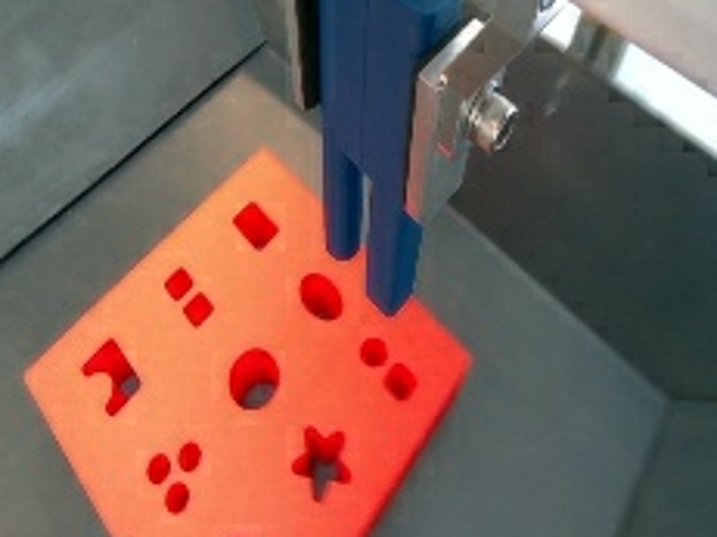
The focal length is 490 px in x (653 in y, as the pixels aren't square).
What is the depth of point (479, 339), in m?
0.419
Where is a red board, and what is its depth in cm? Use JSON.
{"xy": [240, 392], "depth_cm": 36.8}
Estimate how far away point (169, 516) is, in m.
0.304
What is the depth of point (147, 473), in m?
0.316
